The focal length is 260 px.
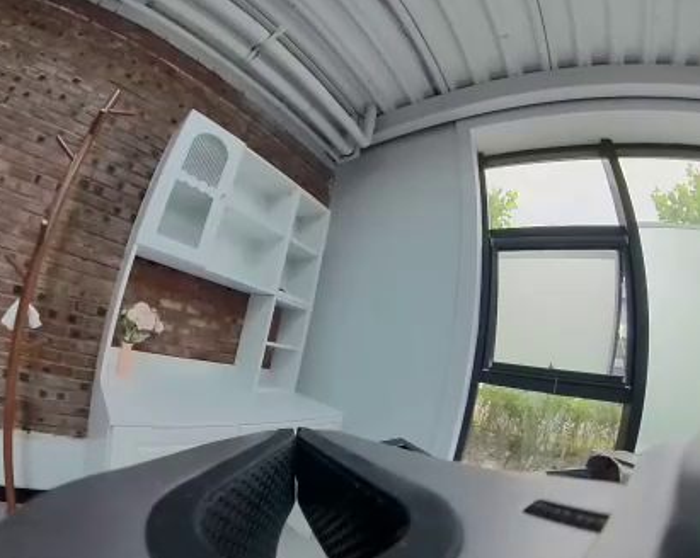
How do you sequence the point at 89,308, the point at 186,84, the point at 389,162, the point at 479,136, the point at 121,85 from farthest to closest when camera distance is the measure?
the point at 389,162
the point at 479,136
the point at 186,84
the point at 121,85
the point at 89,308

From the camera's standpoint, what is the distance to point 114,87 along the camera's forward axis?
0.820 metres

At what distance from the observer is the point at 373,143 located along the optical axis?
2.100 meters

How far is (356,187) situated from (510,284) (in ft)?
4.386

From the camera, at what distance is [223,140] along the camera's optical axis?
1.046 metres

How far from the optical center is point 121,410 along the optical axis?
464 millimetres

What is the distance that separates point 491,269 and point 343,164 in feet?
5.030

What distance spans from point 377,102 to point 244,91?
1.047 m

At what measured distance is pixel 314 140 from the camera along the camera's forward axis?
75.71 inches

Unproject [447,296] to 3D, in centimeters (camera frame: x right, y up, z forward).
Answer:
(54.6, -9.5, 145.5)

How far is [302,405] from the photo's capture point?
3.770ft

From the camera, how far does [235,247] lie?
136.6 cm

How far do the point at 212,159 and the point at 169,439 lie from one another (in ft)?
3.664

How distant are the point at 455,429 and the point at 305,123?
2.164m

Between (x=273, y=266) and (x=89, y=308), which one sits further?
(x=273, y=266)

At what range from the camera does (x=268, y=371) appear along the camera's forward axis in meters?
1.499

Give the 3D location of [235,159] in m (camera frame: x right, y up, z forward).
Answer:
(-0.520, 0.587, 1.101)

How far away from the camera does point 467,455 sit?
1391 millimetres

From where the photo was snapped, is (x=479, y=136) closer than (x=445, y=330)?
No

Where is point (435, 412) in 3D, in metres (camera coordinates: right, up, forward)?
(0.466, -0.683, 1.259)

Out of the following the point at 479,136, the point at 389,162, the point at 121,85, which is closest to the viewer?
the point at 121,85

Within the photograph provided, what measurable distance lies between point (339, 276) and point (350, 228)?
0.391 metres

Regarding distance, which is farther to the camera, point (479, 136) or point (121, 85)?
point (479, 136)
